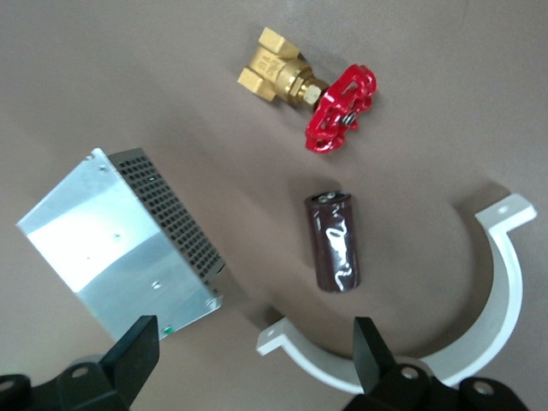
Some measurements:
Counting only the direction the gripper points, the red-handled brass valve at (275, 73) is ahead of the jaw tips by 3.2 cm.
The forward offset of the dark electrolytic capacitor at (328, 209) from the gripper's fingertips along the approach axis is 4.2 cm.
Laterally, the red-handled brass valve lies away from the gripper tips by 0.9 cm right.
The lateral and vertical move bringing the gripper in line with the dark electrolytic capacitor is 4.1 cm right and 5.9 cm up.
